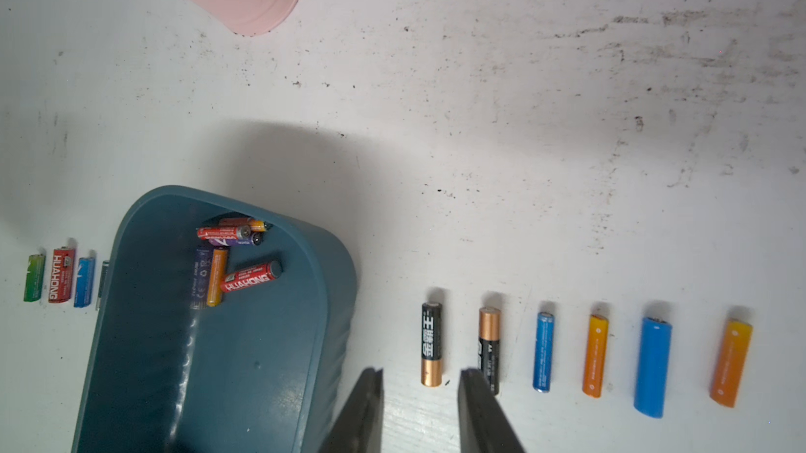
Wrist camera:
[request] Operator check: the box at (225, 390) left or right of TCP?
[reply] Left.
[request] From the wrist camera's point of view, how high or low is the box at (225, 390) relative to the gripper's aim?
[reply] Down by 15.7 centimetres.
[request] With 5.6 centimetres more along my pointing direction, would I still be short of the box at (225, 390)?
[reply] Yes.
